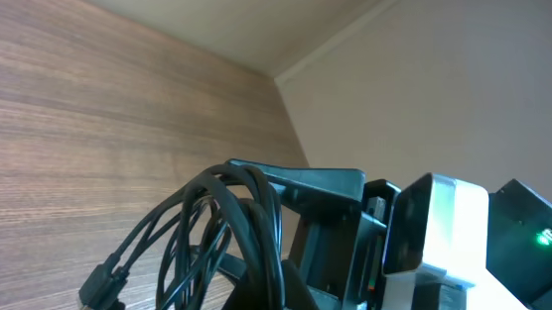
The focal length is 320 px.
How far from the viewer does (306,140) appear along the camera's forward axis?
972 millimetres

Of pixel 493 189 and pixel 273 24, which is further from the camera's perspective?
pixel 273 24

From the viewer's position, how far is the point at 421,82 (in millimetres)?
801

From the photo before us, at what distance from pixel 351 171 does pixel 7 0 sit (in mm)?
542

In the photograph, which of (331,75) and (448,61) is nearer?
(448,61)

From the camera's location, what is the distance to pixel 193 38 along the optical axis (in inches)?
29.53

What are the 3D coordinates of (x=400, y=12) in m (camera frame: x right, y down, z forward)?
(0.323, -0.371, 0.837)

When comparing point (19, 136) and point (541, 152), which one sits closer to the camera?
point (19, 136)

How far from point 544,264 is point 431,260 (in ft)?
0.380

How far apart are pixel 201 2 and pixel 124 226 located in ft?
1.572

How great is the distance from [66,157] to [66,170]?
0.060 ft

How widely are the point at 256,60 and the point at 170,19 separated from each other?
11.44 inches

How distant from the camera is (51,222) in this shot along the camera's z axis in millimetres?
363

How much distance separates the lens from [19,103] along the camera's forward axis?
39.5 cm

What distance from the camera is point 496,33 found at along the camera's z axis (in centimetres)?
71.9

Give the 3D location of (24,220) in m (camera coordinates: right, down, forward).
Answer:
(-0.274, 0.071, 0.344)

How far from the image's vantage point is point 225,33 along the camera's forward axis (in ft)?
2.544

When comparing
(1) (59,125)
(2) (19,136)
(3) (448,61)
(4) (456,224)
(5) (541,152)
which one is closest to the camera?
(4) (456,224)

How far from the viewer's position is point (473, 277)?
11.2cm

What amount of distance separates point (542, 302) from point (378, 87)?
741 millimetres

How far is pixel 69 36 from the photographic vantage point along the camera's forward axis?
0.501m

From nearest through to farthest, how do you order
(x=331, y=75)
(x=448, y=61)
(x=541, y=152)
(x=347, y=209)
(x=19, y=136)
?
1. (x=347, y=209)
2. (x=19, y=136)
3. (x=541, y=152)
4. (x=448, y=61)
5. (x=331, y=75)

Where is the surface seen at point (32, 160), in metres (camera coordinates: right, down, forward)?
(-0.290, 0.007, 0.378)
